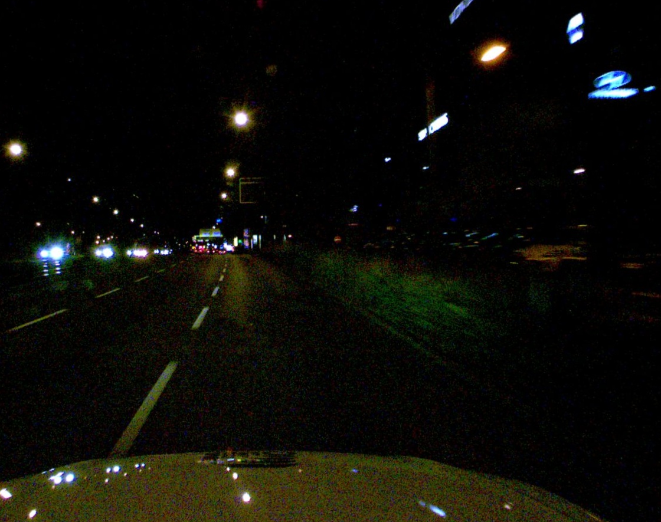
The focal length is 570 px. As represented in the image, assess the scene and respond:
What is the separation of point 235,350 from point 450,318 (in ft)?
9.83

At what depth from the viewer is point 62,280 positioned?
20.6 meters

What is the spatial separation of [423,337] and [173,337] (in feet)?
12.3

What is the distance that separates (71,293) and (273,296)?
19.6 feet

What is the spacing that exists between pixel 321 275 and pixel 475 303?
1183 centimetres

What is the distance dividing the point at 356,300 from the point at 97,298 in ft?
22.4

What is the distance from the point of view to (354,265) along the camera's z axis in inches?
721

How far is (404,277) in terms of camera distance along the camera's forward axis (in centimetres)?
1133

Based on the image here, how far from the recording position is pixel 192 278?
21.7 m

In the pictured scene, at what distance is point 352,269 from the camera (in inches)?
718

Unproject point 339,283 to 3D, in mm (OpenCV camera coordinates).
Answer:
(213, 660, 17464)

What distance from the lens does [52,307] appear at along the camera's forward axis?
12.5 m

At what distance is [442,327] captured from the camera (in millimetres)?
8146

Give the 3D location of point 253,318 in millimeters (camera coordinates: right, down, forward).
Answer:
(-1508, 1093, 10984)

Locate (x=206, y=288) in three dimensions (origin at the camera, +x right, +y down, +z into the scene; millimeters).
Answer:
(-4011, 885, 18144)

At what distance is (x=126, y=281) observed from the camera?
20.3 meters

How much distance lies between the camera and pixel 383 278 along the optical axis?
512 inches
